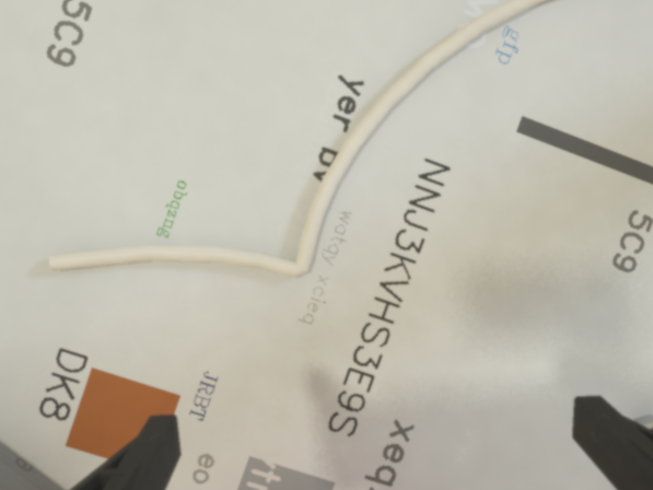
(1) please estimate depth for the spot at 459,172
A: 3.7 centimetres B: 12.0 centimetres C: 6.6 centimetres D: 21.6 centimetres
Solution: D: 21.6 centimetres
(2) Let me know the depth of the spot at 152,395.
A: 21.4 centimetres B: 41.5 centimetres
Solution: A: 21.4 centimetres
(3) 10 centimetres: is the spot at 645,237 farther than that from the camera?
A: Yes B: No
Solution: A: Yes
